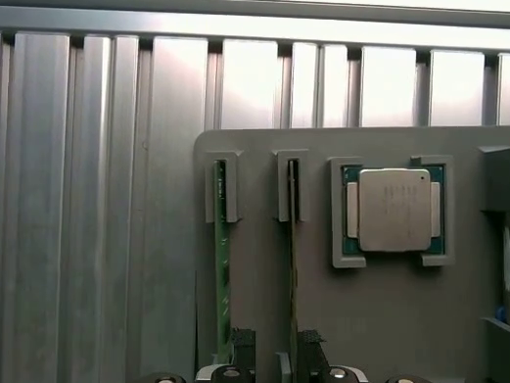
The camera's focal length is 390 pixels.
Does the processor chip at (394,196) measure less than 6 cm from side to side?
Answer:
yes
